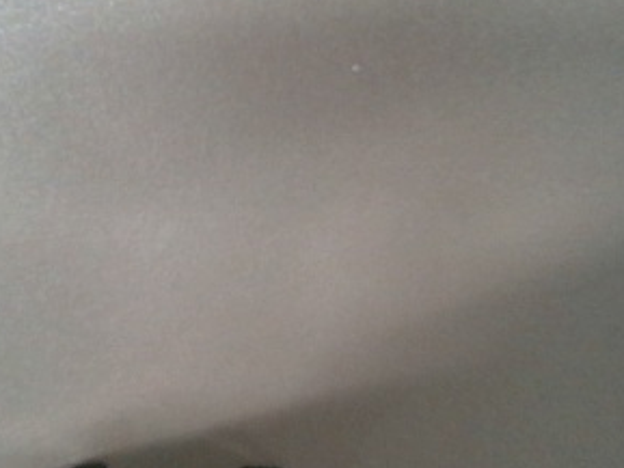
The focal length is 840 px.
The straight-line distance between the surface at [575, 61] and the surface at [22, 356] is 4.3 in.
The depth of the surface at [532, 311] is 6.0 in.
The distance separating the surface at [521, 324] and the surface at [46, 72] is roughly 3.7 in.
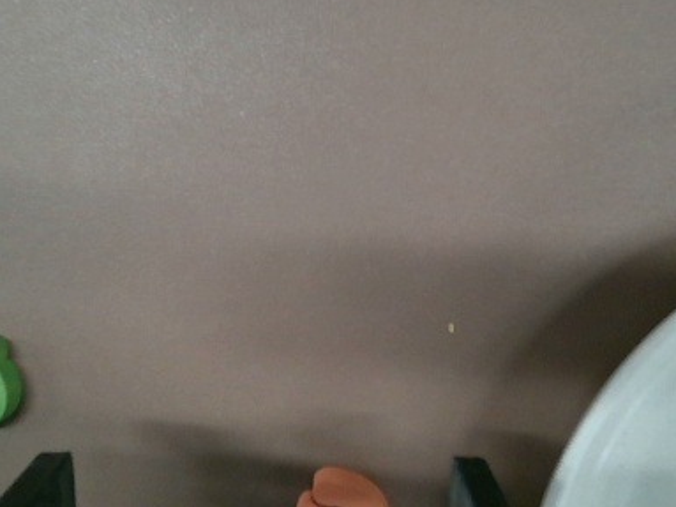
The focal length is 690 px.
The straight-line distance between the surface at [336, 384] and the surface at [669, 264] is 3.5 in.
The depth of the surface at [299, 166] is 6.9 in.
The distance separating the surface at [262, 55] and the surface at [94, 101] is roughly 1.8 in.
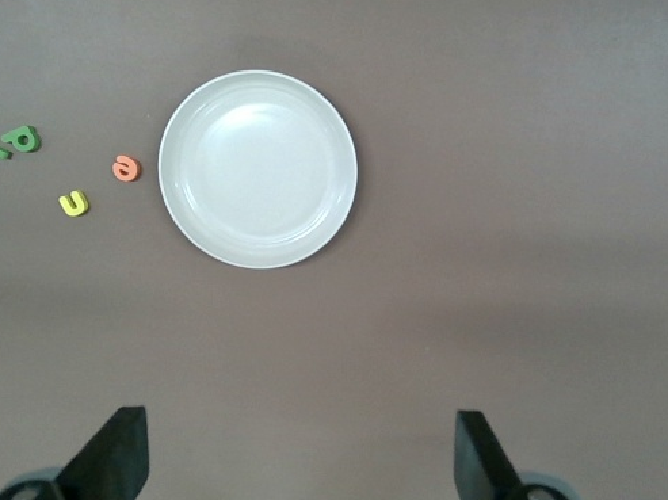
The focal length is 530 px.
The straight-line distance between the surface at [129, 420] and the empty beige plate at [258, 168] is 16.8 in.
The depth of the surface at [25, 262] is 22.7 in.
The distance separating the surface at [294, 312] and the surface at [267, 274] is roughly 2.0 in.
